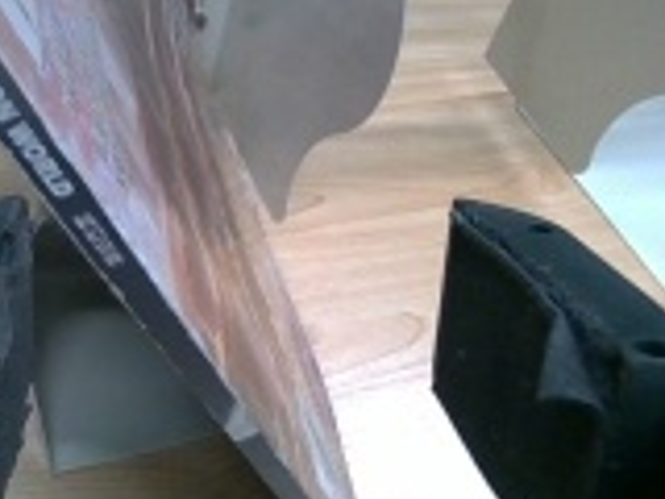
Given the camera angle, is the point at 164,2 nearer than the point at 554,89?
Yes

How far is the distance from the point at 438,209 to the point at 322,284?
0.069m

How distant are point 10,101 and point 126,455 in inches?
7.96

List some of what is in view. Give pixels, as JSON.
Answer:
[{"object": "magazine", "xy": [101, 31]}]

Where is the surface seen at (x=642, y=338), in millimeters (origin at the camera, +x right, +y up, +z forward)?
(24, -7, 78)

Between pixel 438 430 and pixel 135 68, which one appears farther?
pixel 438 430

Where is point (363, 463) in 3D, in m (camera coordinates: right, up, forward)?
(0.009, -0.069, 0.303)

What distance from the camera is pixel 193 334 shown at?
143 mm

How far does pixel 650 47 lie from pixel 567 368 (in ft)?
0.942

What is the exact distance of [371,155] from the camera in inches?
15.54

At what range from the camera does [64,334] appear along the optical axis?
29.6cm

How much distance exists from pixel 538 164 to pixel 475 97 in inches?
1.75

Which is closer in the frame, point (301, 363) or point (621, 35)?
point (301, 363)

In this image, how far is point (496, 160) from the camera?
0.413m

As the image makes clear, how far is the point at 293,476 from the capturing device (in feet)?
0.646

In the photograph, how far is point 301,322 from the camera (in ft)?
1.084

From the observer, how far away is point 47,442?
0.894 feet

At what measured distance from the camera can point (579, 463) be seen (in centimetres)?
8.1
